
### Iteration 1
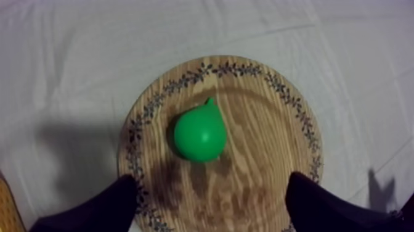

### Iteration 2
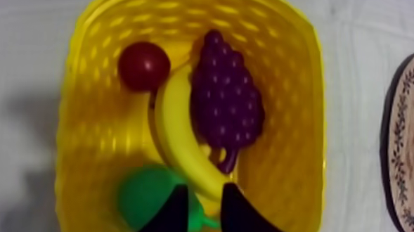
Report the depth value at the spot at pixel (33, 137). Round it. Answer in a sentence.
The z-distance from the camera to the spot at pixel (33, 137) is 28cm.
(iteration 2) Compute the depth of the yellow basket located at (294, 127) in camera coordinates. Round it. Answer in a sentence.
The yellow basket located at (294, 127) is at a depth of 23cm.
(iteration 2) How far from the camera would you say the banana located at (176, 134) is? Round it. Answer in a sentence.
The distance between the lens and the banana located at (176, 134) is 25cm.
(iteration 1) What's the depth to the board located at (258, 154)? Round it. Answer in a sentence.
In camera coordinates, the board located at (258, 154) has a depth of 36cm.
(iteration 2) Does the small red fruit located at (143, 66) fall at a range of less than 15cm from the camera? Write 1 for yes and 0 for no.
0
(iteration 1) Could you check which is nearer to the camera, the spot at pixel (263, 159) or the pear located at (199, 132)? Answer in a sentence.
From the camera's viewpoint, the closer of the spot at pixel (263, 159) and the pear located at (199, 132) is the pear located at (199, 132).
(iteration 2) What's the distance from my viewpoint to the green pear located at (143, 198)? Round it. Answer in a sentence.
Measured from the camera, the green pear located at (143, 198) is 23cm away.
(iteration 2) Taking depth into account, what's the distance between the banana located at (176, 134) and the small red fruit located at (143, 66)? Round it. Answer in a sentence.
The distance of the banana located at (176, 134) from the small red fruit located at (143, 66) is about 7cm.
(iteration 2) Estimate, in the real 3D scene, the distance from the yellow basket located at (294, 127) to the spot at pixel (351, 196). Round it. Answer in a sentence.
Going straight from the yellow basket located at (294, 127) to the spot at pixel (351, 196) covers 15cm.
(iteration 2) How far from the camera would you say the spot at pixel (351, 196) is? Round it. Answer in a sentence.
The camera sees the spot at pixel (351, 196) at a depth of 30cm.
